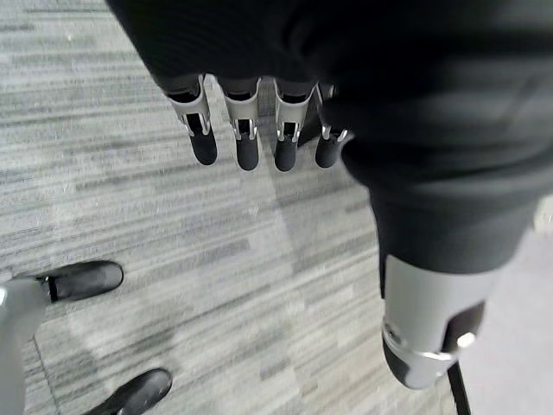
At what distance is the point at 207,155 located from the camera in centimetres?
17.0

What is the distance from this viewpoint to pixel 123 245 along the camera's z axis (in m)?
0.54

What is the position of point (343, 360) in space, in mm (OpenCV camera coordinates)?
(166, 379, 748)

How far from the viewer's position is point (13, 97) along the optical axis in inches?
18.76

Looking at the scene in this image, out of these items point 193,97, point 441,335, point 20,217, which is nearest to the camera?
point 441,335

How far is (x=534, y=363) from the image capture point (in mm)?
691

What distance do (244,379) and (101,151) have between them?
1.881 feet

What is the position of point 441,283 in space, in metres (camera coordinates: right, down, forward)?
(0.036, 0.014, 0.062)

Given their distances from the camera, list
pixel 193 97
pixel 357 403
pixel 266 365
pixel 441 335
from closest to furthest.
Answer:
pixel 441 335 → pixel 193 97 → pixel 266 365 → pixel 357 403

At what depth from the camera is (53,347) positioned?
18.69 inches

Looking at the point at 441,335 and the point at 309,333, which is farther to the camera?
the point at 309,333

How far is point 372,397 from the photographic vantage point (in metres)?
0.78

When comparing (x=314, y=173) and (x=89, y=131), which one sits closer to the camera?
(x=89, y=131)

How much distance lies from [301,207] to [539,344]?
0.68m

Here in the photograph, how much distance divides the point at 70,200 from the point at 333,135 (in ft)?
1.84

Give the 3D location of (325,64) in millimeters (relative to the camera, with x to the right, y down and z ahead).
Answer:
(8, -31, 54)

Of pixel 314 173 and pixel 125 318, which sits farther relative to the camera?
pixel 314 173

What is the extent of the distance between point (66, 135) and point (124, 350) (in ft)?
1.39

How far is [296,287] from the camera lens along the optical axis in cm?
69.8

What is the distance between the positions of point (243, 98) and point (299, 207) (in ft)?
1.94

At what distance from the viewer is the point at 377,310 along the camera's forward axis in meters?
0.82

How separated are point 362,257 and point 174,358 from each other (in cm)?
55.2

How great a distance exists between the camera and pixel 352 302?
2.542ft
